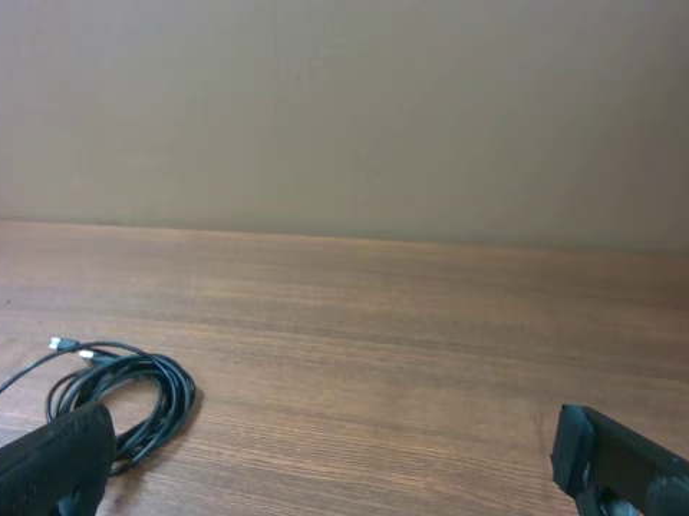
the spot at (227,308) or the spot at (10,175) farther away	the spot at (10,175)
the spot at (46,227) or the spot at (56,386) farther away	the spot at (46,227)
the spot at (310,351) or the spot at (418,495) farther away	the spot at (310,351)
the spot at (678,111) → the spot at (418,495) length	512 mm
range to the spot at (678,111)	521 mm
